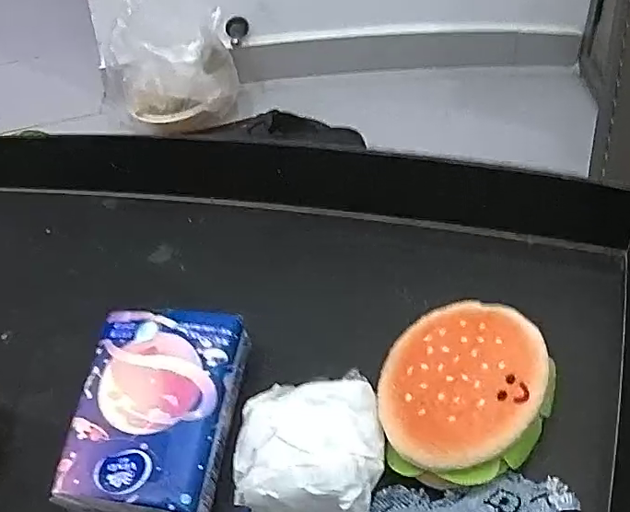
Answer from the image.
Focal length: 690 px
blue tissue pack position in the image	[152, 415]
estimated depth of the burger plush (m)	0.186
